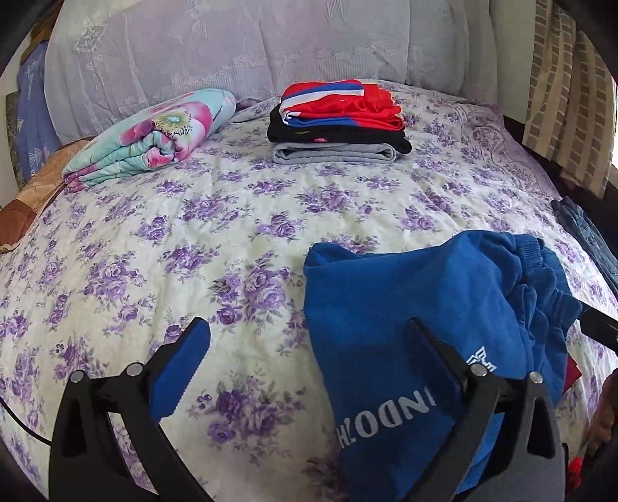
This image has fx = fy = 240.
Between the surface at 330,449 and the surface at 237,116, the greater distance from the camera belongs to the surface at 237,116.
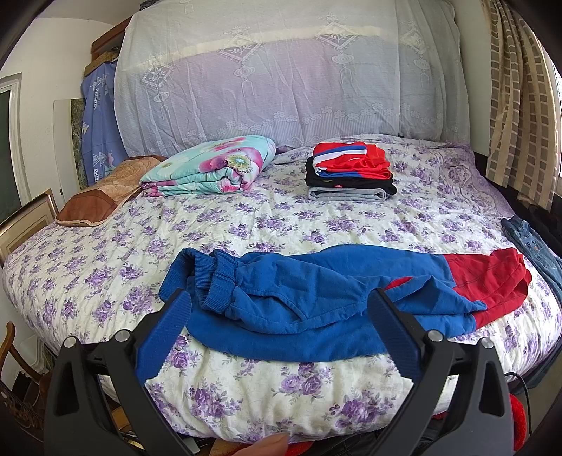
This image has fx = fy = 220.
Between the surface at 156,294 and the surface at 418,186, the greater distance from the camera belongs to the surface at 418,186.
